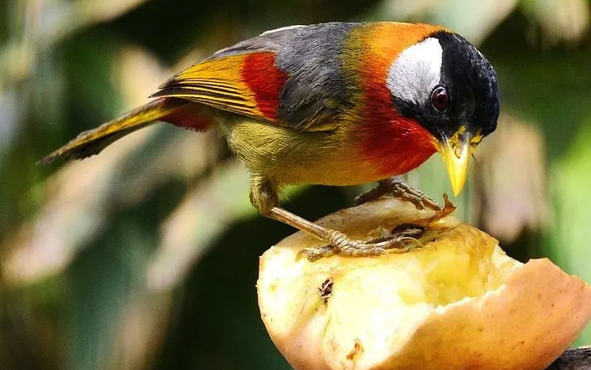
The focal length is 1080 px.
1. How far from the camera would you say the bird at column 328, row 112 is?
roughly 0.340 m
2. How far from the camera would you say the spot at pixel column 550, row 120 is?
roughly 0.423 m
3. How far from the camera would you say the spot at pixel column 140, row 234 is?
roughly 0.466 m
